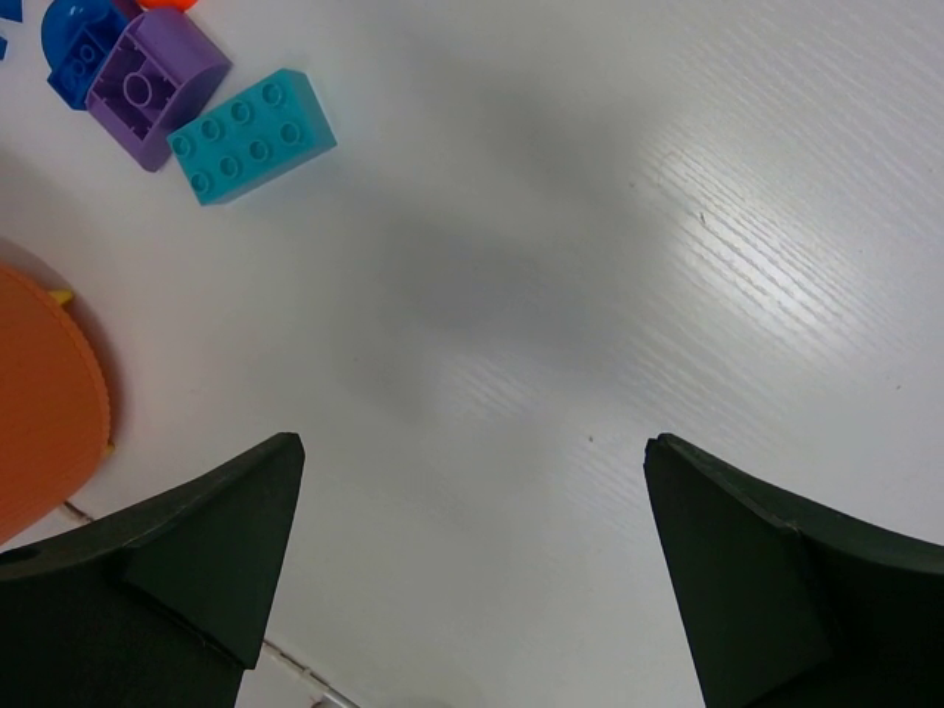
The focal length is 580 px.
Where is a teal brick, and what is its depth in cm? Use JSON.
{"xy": [251, 136], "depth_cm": 23.7}
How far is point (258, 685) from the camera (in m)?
0.36
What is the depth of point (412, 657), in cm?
33.5
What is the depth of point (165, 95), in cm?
24.1
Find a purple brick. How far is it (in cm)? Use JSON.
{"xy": [157, 67], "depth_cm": 23.7}
